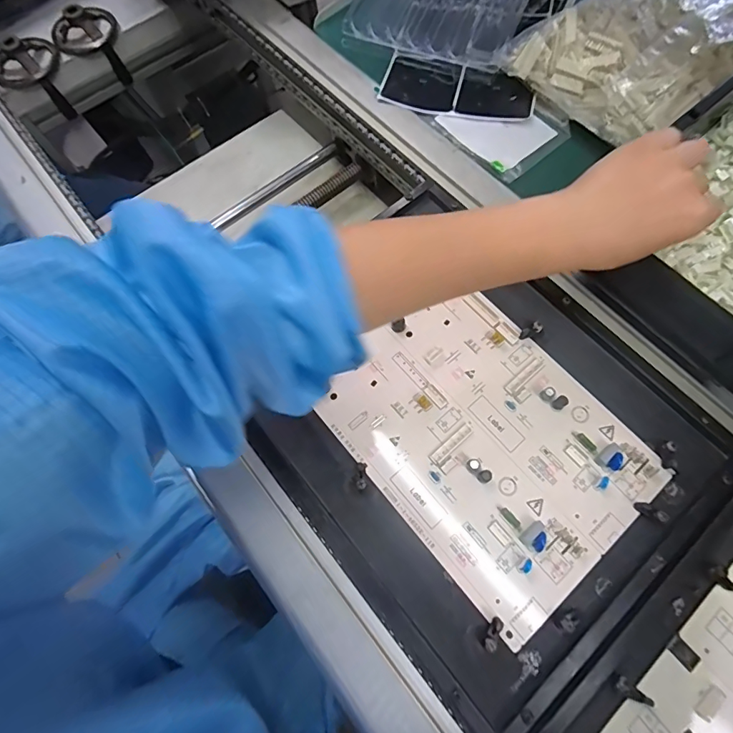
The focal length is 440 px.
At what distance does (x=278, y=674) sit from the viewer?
39.6 cm

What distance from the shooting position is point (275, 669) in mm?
398

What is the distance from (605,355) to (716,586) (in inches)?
6.83

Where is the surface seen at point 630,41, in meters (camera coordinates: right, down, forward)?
(0.234, -0.288, 0.367)

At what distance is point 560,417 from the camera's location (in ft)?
1.13

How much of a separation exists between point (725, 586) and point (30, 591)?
0.40 meters

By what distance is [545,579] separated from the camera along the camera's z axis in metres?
0.31

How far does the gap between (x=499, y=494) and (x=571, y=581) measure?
7.2 cm

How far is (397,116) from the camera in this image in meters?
0.45

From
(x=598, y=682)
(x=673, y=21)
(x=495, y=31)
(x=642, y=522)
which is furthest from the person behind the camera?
(x=495, y=31)

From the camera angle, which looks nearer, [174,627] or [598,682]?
[598,682]

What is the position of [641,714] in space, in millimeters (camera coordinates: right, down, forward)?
(172, 217, 281)

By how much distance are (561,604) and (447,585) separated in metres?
0.08

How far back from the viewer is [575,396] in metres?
0.35

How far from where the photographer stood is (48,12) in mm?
704

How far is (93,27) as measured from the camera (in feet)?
2.19

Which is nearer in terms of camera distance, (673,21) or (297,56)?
(673,21)

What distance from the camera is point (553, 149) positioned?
418 millimetres

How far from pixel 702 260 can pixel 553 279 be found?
11.0cm

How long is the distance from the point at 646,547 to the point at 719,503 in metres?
0.06

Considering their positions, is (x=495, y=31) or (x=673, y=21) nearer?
(x=673, y=21)

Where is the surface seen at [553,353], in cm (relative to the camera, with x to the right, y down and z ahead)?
(15.7, -1.1, 36.5)

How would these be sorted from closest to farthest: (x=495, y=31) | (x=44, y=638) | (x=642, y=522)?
1. (x=44, y=638)
2. (x=642, y=522)
3. (x=495, y=31)
